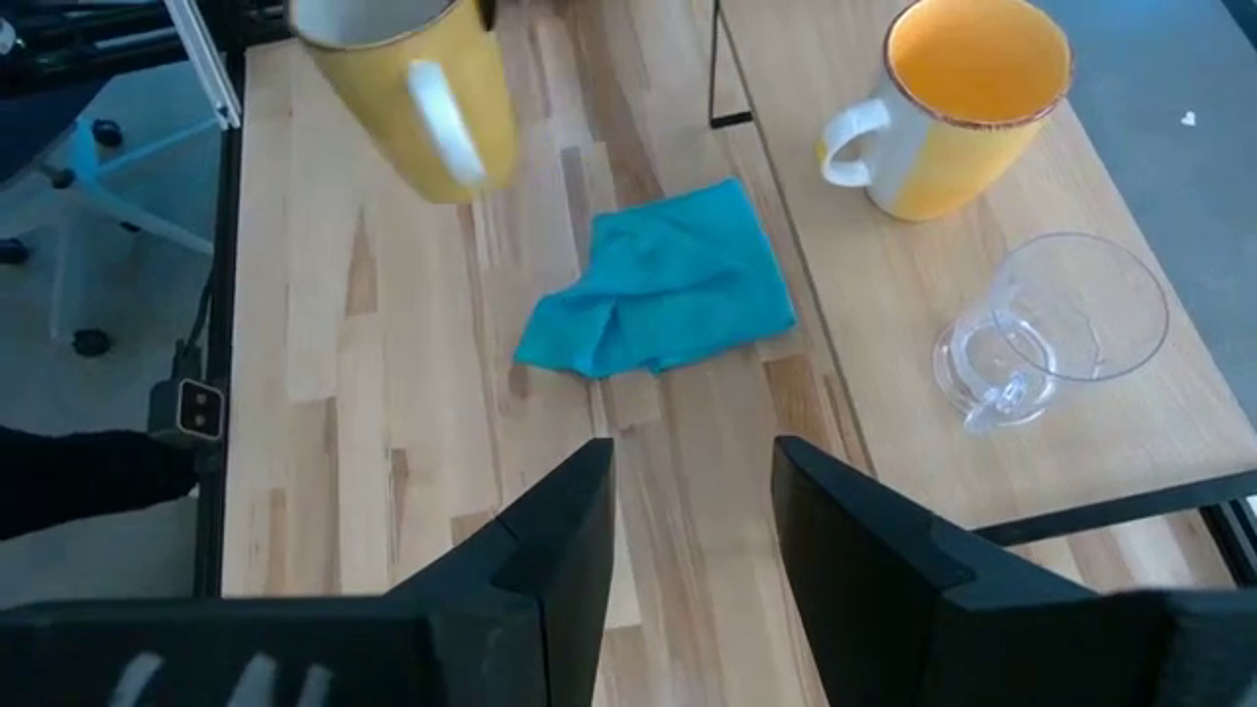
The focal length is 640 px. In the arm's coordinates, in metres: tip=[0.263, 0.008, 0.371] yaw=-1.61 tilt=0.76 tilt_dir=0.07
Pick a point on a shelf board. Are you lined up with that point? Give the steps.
Shelf board: at (884, 295)
Spot straight below the gripper: (707, 585)
Error right in the image ~ 0.111 m
Error up in the image ~ 0.154 m
Image right, in the arm's axes = (cos(yaw), sin(yaw)) = (cos(-1.61), sin(-1.61)) = (-0.039, -0.999)
Image up, in the arm's axes = (-sin(yaw), cos(yaw)) = (0.999, -0.039)
Move = error right * image right + error up * image up = 0.111 * (-0.039, -0.999) + 0.154 * (0.999, -0.039) = (0.150, -0.117) m
Target = tip + move = (0.263, 0.008) + (0.150, -0.117) = (0.413, -0.109) m
Distance to move = sqrt(0.150**2 + (-0.117)**2) = 0.190 m
Lined up (within 0.02 m)? 0.190 >= 0.02, so no
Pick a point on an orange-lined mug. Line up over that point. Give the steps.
Orange-lined mug: at (963, 99)
Spot straight below the gripper: (707, 585)
Error right in the image ~ 0.145 m
Error up in the image ~ 0.233 m
Image right, in the arm's axes = (cos(yaw), sin(yaw)) = (cos(-1.61), sin(-1.61)) = (-0.039, -0.999)
Image up, in the arm's axes = (-sin(yaw), cos(yaw)) = (0.999, -0.039)
Move = error right * image right + error up * image up = 0.145 * (-0.039, -0.999) + 0.233 * (0.999, -0.039) = (0.227, -0.154) m
Target = tip + move = (0.263, 0.008) + (0.227, -0.154) = (0.490, -0.146) m
Distance to move = sqrt(0.227**2 + (-0.154)**2) = 0.274 m
Lined up before the move (within 0.02 m)? 0.274 >= 0.02, so no
